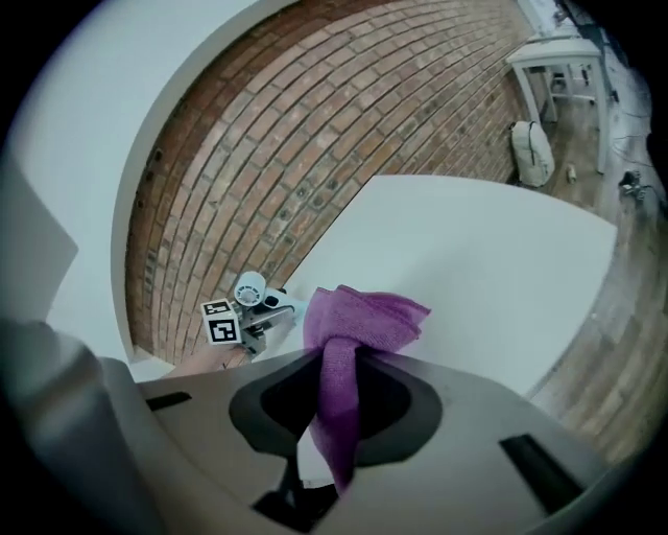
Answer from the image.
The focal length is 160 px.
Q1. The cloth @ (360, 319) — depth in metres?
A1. 0.101

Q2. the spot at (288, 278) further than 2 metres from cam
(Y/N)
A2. N

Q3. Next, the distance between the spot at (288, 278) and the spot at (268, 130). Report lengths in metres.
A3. 0.537

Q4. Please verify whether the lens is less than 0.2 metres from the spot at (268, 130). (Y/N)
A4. N

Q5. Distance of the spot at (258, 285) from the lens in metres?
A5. 0.325

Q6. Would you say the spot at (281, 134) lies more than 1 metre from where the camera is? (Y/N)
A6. N

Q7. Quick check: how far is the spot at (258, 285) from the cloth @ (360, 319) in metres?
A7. 0.293

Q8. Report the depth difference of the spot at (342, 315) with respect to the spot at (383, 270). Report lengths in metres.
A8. -0.187

